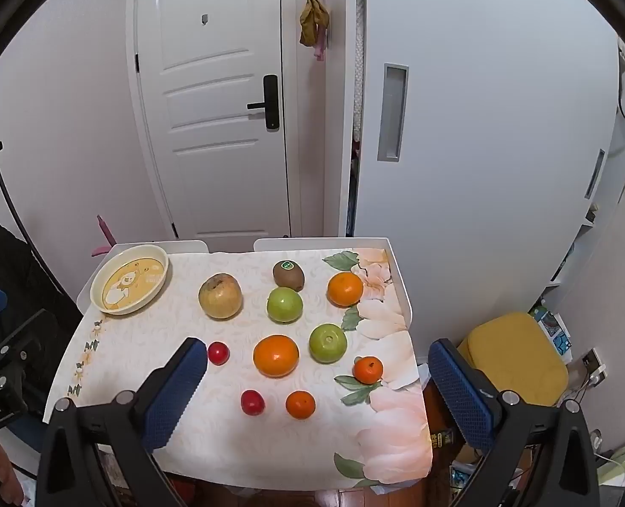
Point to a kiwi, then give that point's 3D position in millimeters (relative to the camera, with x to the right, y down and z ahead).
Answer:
[289,274], at (-39, 35, 437)

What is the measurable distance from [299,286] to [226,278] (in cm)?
12.4

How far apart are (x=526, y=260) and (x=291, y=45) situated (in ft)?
4.247

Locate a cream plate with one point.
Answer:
(129, 280)

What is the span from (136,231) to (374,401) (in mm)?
1376

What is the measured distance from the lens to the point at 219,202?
1.403 metres

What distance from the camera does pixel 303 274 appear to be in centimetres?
48.4

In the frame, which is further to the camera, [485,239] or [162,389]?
[485,239]

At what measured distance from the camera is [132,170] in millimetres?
1071

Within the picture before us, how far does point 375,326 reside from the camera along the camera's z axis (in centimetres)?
38.7

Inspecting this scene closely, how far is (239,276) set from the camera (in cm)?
47.6

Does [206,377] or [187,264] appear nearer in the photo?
[206,377]

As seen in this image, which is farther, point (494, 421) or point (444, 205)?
point (444, 205)

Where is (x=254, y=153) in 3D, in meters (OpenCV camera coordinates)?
(-0.294, -0.507, 1.230)

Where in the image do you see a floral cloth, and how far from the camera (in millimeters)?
[238,435], 252 millimeters

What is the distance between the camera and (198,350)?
0.094 m

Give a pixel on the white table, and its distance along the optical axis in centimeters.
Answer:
[405, 299], 38.9 centimeters

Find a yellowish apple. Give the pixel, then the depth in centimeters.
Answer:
(221,296), 36.8 centimeters

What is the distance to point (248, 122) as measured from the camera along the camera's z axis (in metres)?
1.127

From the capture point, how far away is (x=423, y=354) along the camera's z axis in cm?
100.5

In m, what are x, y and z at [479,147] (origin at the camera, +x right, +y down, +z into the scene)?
(0.369, -0.243, 0.460)

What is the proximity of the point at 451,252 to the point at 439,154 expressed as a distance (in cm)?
29.2

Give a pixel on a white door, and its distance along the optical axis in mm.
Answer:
(213, 117), 1092 mm
